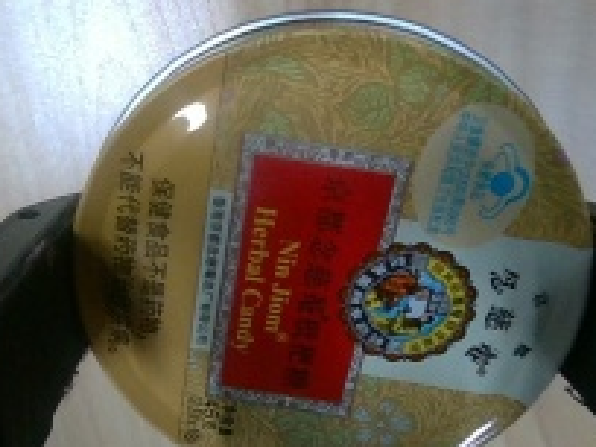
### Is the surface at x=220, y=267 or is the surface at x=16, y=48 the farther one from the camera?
It's the surface at x=16, y=48.

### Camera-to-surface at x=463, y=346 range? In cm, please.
It's about 8.7 centimetres away.

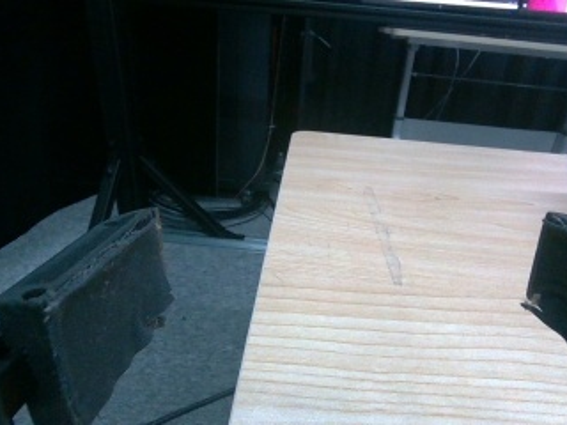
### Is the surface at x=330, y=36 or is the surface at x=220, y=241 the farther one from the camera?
It's the surface at x=220, y=241.

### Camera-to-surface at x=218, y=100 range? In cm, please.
It's about 115.5 centimetres away.

